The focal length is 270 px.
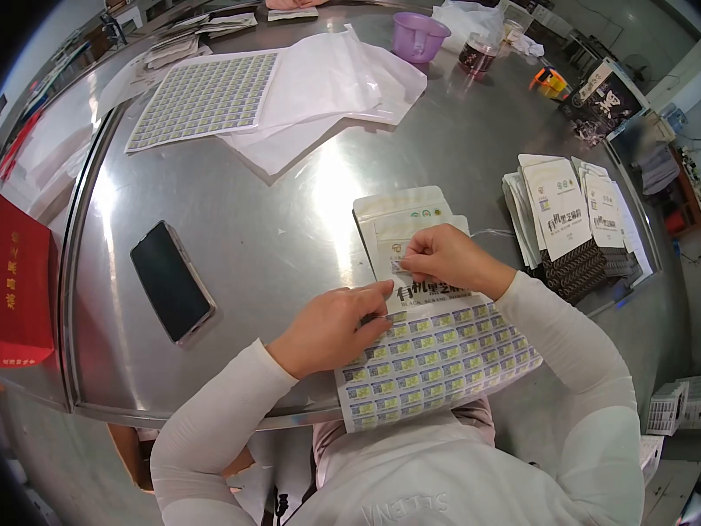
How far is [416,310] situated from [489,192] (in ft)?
0.846

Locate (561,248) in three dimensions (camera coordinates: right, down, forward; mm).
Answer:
(339, -27, 339)

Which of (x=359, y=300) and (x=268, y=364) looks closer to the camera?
(x=268, y=364)

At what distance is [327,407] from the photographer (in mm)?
277

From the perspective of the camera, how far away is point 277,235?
1.119 ft

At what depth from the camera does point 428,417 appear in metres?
0.383

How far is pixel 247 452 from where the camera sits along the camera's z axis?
687 millimetres

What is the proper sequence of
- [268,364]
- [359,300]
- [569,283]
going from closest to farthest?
[268,364]
[359,300]
[569,283]

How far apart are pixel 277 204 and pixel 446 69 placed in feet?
1.886

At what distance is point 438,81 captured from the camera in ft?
1.642

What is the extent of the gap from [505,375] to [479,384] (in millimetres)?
45

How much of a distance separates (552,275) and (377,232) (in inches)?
11.07

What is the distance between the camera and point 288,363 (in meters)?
0.222

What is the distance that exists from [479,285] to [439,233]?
73 mm

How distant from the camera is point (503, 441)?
97.2 cm

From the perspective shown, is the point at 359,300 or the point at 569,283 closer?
the point at 359,300

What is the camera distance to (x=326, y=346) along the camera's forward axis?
22.9 cm

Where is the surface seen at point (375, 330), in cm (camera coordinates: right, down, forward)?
(2.5, 6.8, 26.7)

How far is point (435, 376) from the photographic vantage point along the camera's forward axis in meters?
0.279

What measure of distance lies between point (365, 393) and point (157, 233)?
0.351 meters

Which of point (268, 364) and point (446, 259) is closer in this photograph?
point (268, 364)

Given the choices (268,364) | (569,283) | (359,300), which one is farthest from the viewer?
(569,283)

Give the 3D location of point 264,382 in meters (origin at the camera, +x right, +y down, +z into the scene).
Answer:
(-0.077, 0.102, 0.211)
